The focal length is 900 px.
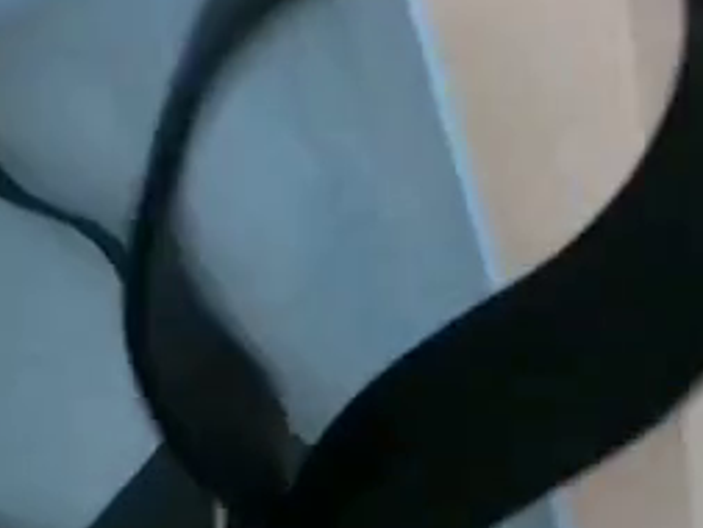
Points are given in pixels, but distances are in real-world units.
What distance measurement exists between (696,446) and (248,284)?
3.36 inches

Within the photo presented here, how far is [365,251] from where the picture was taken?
0.576 ft

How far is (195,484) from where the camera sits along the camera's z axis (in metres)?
0.082

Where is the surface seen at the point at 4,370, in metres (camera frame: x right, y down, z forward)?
(-0.071, 0.022, 0.175)

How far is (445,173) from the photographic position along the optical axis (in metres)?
0.175

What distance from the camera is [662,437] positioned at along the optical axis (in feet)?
0.580

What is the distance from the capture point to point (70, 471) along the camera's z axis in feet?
0.573

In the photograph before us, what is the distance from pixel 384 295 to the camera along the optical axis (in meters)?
0.176

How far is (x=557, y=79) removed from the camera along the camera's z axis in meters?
0.176

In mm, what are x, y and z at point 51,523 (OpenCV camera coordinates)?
(-61, 53, 175)

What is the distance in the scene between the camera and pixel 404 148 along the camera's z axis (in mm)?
175

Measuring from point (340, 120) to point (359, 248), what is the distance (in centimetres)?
2.4

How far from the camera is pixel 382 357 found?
0.578 ft

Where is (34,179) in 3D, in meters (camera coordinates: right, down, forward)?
(-0.063, -0.017, 0.173)

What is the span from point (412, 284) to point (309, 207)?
2.4 cm

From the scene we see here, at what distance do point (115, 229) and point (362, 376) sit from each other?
0.183ft

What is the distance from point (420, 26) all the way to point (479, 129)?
0.072 ft
